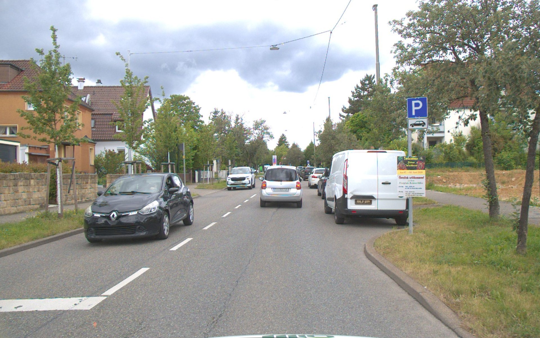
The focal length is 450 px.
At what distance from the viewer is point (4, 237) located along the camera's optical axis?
1011 centimetres

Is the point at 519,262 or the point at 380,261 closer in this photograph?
the point at 519,262

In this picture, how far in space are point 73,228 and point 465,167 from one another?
37.0 meters

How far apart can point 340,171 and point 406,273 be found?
6.50 meters

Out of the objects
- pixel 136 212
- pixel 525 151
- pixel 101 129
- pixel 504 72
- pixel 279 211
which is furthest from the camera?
pixel 525 151

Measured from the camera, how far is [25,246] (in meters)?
9.42

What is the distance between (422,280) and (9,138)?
34.5 m

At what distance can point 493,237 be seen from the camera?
8.11m

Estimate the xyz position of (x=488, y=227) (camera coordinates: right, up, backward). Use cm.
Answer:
(474, -130, -1006)

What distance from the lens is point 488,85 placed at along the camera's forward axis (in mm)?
7062

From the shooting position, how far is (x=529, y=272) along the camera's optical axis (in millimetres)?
5928

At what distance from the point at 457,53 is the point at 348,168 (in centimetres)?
394

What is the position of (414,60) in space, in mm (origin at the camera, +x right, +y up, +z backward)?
(3836, 2774, -12476)

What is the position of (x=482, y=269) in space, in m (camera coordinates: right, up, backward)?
(2.87, -1.35, -6.26)

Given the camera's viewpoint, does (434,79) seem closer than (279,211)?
Yes

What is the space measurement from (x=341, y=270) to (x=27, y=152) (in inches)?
1159

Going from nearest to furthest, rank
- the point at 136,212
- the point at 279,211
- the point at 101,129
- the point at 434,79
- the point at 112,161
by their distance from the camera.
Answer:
the point at 136,212
the point at 434,79
the point at 279,211
the point at 112,161
the point at 101,129

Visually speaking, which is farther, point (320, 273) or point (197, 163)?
point (197, 163)

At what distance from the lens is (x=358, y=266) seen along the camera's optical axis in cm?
726

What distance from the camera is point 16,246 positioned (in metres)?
9.31

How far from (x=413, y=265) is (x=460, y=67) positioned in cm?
590

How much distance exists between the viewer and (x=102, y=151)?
151 feet

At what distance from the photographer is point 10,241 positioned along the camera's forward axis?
31.8ft
